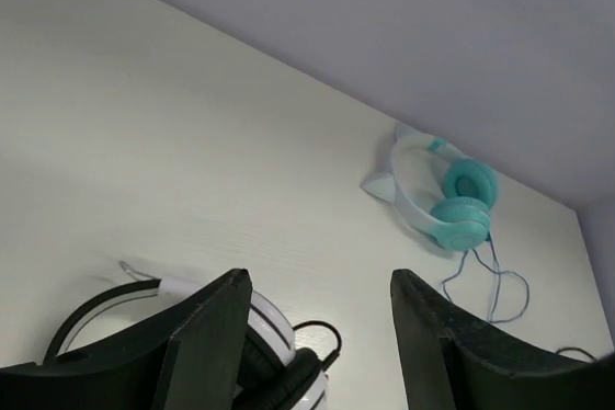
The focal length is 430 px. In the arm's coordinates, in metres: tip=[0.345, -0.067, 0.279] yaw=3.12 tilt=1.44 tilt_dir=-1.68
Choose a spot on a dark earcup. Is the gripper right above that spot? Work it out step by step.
Dark earcup: at (258, 409)
Spot straight below the gripper: (147, 389)
Offset right in the picture ≈ 0.060 m
Offset up in the picture ≈ -0.020 m
Picture right, in the arm's axes = (cos(yaw), sin(yaw)) = (cos(3.12), sin(3.12)) = (-1.000, 0.022)
Picture up, in the arm's axes = (-sin(yaw), cos(yaw)) = (-0.022, -1.000)
Move = offset right · picture right + offset up · picture up = 0.060 · (-1.000, 0.022) + (-0.020) · (-0.022, -1.000) = (-0.060, 0.021) m
Target = tip + move = (0.345, -0.067) + (-0.060, 0.021) = (0.285, -0.046) m
Distance to move = √((-0.060)² + 0.021²) = 0.064 m
Lined up (within 0.02 m)? 0.064 ≥ 0.02, so no
